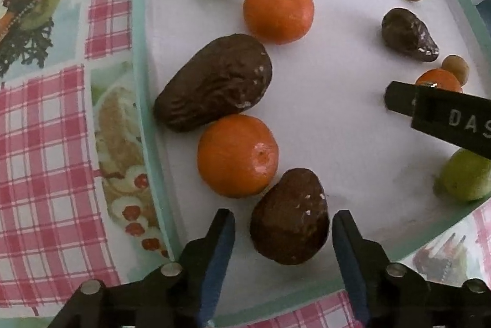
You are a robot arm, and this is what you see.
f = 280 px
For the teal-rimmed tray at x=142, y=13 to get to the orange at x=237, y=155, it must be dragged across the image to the right.
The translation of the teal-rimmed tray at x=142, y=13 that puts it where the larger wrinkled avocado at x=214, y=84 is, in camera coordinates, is 4.0 centimetres right, 3.8 centimetres down and 0.3 centimetres back.
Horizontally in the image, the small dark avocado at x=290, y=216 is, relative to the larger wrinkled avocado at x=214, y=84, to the right.
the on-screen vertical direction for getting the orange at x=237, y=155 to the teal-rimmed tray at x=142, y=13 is up
